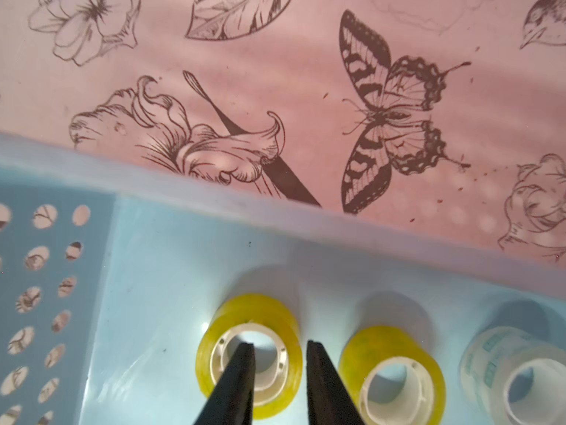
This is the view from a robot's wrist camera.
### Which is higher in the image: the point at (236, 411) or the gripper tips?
the gripper tips

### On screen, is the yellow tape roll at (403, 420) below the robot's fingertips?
yes

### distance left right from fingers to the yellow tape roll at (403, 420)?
right: 5.8 centimeters

